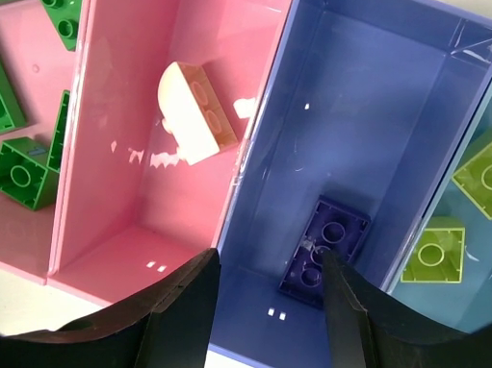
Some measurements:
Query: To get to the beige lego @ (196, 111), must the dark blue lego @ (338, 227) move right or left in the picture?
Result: left
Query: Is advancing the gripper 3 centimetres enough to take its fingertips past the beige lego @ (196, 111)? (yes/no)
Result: No
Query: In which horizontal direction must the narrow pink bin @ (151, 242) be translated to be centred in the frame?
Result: right
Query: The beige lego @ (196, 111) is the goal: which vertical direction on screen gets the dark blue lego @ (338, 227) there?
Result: up
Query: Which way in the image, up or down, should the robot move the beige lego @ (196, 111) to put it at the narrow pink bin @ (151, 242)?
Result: down
